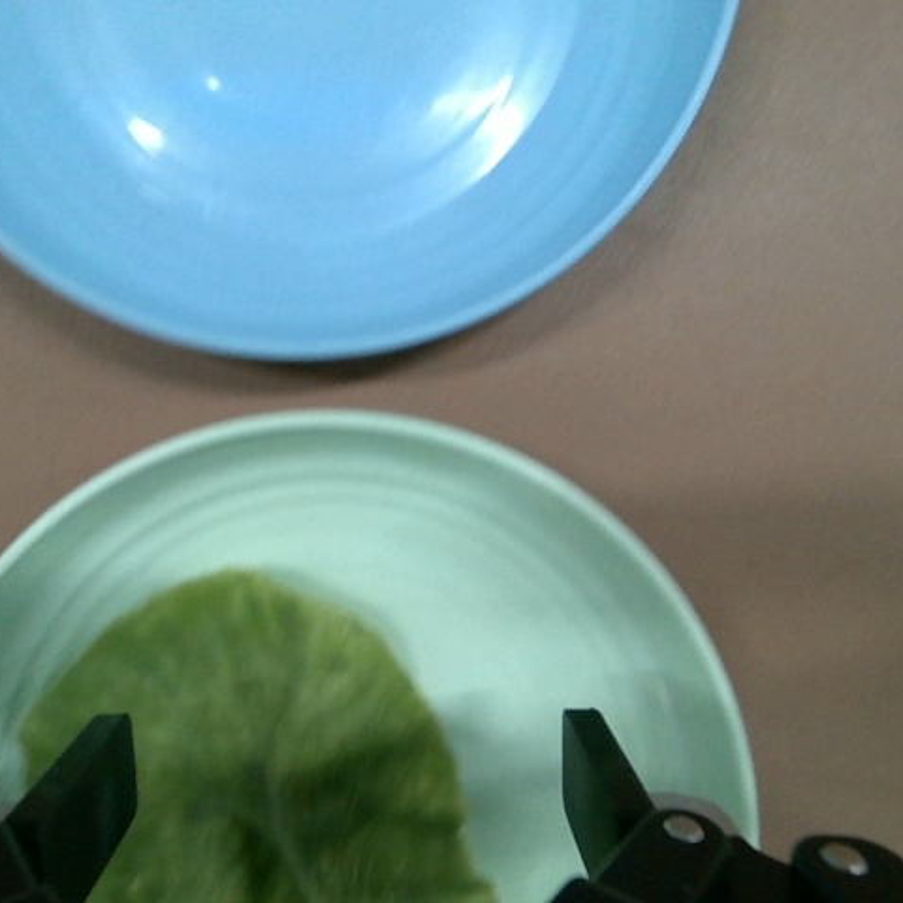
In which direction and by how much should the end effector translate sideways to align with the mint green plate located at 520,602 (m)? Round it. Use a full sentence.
I need to move sideways to line up with the mint green plate located at 520,602, and the move is 0.04 m right.

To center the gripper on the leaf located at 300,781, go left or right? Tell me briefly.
The leaf located at 300,781 lies to the gripper's left.

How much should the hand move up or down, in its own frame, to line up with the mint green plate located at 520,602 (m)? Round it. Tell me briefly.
Shift 0.02 m up.

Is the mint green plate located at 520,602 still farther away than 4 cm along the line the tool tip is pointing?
No

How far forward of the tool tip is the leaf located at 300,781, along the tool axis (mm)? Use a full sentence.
For the fingertips to be even with the leaf located at 300,781, the arm must advance 6 mm.

